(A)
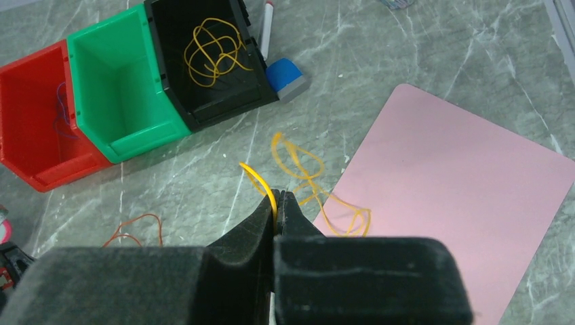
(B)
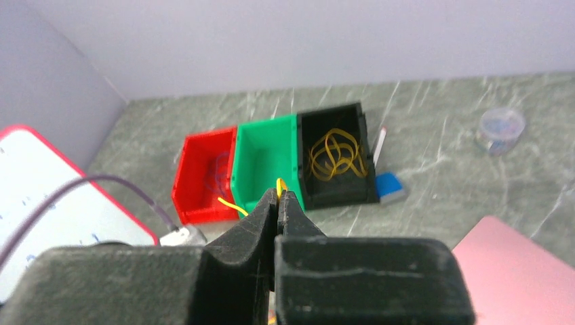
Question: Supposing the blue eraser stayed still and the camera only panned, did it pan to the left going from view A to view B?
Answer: yes

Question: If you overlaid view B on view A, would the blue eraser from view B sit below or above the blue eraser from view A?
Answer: below

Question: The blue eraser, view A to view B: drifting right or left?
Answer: right

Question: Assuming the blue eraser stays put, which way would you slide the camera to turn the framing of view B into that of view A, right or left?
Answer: right

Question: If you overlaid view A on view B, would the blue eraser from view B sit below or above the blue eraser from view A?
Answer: below

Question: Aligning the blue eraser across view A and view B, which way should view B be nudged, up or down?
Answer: up

